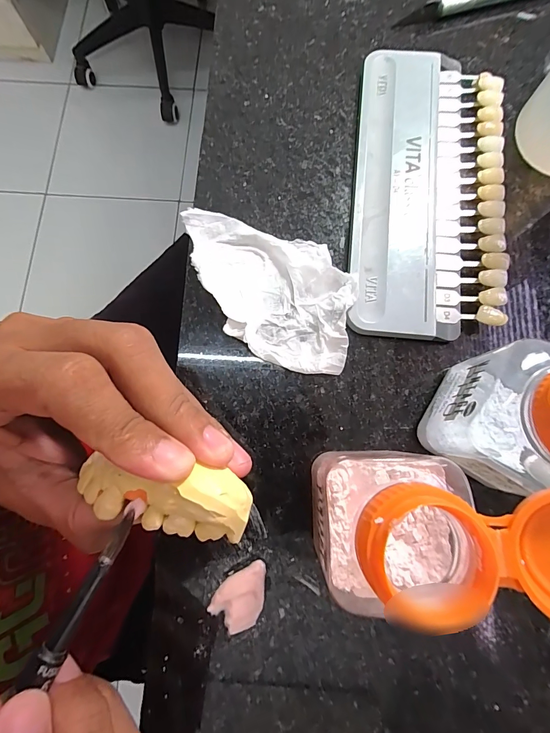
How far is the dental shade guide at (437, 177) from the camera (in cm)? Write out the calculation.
Edges: (435, 53), (426, 341)
Real size: about 13.5 cm
Size in pixels = sqrt((435 - 426)^2 + (341 - 53)^2) = 288 px
Focal length: about 350 px
Distance = focal length * real size / size in pixels = 350 * 13.5 / 288 = 16.4 cm
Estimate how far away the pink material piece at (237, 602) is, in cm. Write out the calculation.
Edges: (209, 613), (264, 562)
Real size: about 2.9 cm
Size in pixels = sqrt((264 - 209)^2 + (613 - 562)^2) = 75 px
Distance = focal length * real size / size in pixels = 350 * 2.9 / 75 = 13.5 cm
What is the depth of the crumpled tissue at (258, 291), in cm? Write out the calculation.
Edges: (186, 233), (356, 284)
Real size: about 7.9 cm
Size in pixels = sqrt((356 - 186)^2 + (284 - 233)^2) = 177 px
Distance = focal length * real size / size in pixels = 350 * 7.9 / 177 = 15.6 cm
